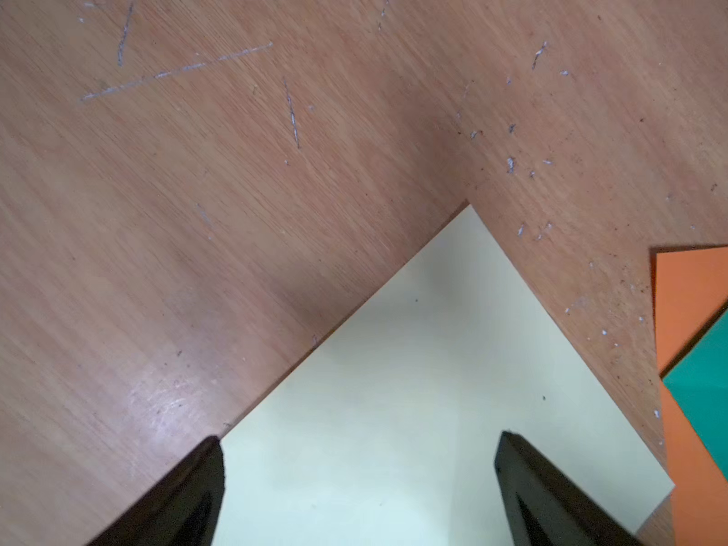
[INFO] lens-to-cream paper located at (405, 378) distance: 0.16 m
[INFO] camera-to-surface at (89, 53) distance: 0.14 m
[INFO] distance from camera to the surface at (705, 476): 0.18 m
[INFO] farther of the surface at (184, 377) and the surface at (395, 101): the surface at (395, 101)
[INFO] straight-line distance the surface at (427, 72) to the cream paper located at (405, 378): 0.15 m
[INFO] depth of the surface at (427, 72): 0.17 m
